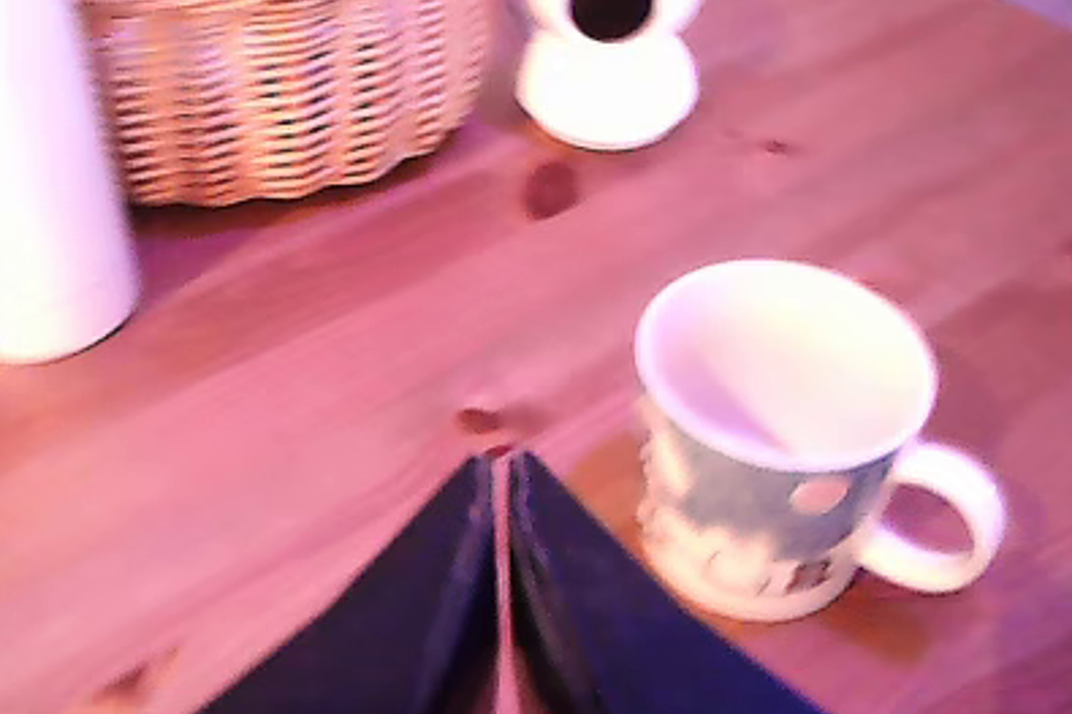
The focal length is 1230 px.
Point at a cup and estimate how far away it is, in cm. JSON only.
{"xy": [739, 490], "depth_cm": 32.4}
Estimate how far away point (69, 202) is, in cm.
41.5
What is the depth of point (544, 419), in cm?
41.6
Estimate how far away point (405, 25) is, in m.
0.51
